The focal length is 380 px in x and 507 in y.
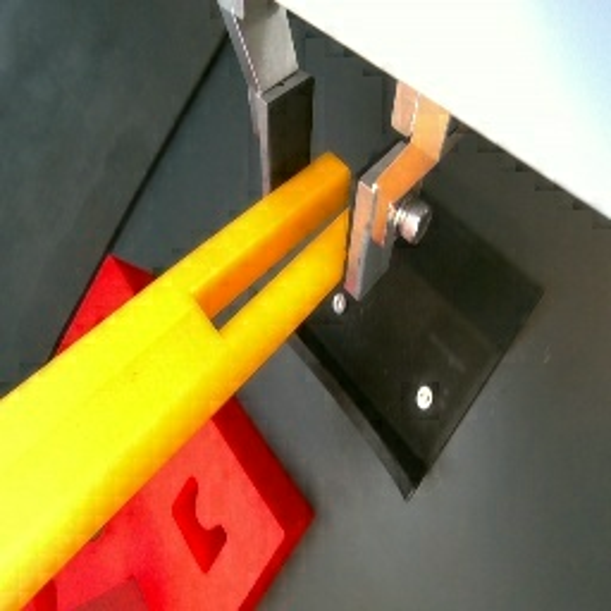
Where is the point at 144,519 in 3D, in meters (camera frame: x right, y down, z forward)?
(-0.110, 0.113, 0.265)

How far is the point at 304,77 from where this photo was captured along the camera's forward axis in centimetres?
14.1

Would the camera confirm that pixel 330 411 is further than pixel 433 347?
Yes

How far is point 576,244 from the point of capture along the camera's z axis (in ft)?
0.735

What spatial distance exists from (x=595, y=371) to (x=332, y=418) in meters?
0.160

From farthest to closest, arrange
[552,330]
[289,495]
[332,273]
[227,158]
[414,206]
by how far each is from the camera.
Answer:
[227,158] → [289,495] → [552,330] → [332,273] → [414,206]

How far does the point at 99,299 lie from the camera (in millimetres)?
316

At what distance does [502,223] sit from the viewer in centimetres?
24.3

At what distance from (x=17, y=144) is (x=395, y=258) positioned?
349 millimetres

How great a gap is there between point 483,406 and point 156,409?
0.204 meters

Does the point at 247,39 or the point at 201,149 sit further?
the point at 201,149

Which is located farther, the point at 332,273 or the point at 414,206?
the point at 332,273

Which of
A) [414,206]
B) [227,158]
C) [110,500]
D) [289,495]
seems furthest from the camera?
[227,158]

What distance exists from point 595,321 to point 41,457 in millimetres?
267

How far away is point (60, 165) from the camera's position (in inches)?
14.02

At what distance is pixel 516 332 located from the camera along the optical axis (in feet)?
0.701

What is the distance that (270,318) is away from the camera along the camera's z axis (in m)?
0.125

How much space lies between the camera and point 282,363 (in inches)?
11.52

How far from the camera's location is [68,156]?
0.356m

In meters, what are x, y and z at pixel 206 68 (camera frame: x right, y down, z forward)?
(-0.091, -0.178, 0.366)

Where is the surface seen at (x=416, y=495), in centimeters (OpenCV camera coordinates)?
(7.6, 9.1, 24.0)

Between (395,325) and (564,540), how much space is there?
0.130 metres

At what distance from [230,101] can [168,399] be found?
304 millimetres
